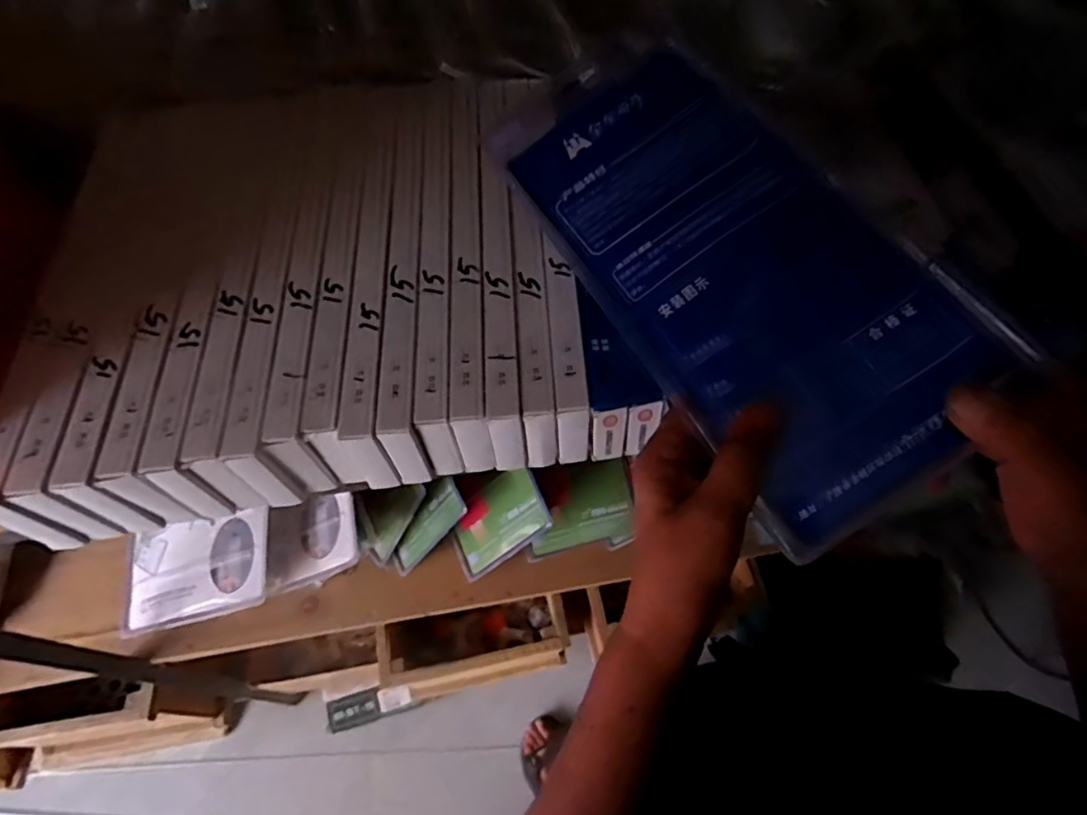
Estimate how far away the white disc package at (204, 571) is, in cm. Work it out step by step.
Opposite edges: (124, 632), (266, 508)
True span ≈ 23.5 cm
Span in pixels = √((266 - 124)² + (632 - 508)²) = 189 px
Focal length ≈ 600 px
Distance = focal length · true span / span in pixels = 600 · 23.5 / 189 = 74.6 cm
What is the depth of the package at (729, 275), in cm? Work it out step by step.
Opposite edges: (585, 65), (903, 492)
True span ≈ 28.7 cm
Span in pixels = √((903 - 585)² + (492 - 65)²) = 532 px
Distance = focal length · true span / span in pixels = 600 · 28.7 / 532 = 32.4 cm
